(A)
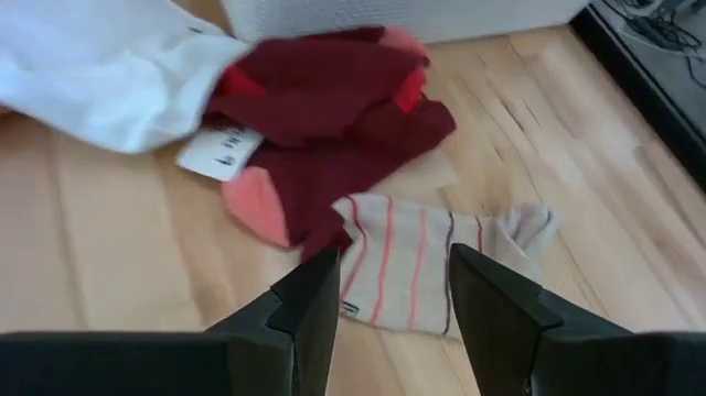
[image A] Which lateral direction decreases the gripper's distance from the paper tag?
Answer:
Left.
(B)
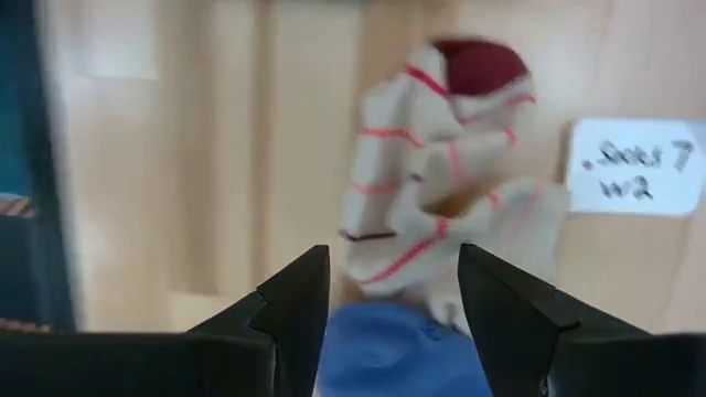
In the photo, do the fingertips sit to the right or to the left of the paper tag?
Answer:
Left.
